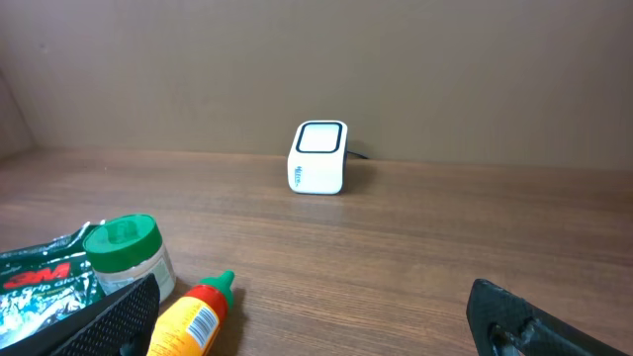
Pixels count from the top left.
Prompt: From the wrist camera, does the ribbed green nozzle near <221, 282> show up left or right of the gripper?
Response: That's left.

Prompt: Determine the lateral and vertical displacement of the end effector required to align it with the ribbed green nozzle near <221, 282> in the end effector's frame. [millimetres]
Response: Move the gripper 92 mm to the left and 153 mm down.

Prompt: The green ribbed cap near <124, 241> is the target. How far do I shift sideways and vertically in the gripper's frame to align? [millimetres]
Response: The sideways and vertical offset from the gripper's axis to the green ribbed cap near <124, 241> is 179 mm to the left and 109 mm down.

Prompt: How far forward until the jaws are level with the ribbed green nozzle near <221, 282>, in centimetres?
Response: Looks like 17.0 cm.

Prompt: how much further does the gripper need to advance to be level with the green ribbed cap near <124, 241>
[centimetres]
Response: Roughly 17.4 cm ahead of the tips.

